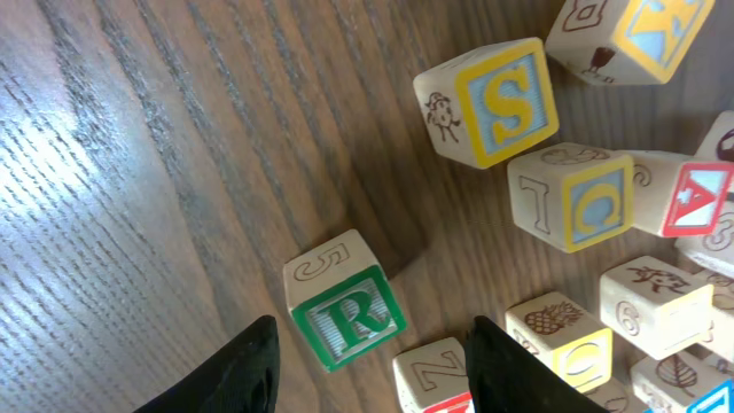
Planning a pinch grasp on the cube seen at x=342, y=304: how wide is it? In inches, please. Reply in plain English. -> A grasp on the cube seen at x=342, y=304 requires a jaw opening of about 1.2 in.
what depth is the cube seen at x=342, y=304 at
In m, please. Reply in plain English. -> The depth of the cube seen at x=342, y=304 is 0.112 m.
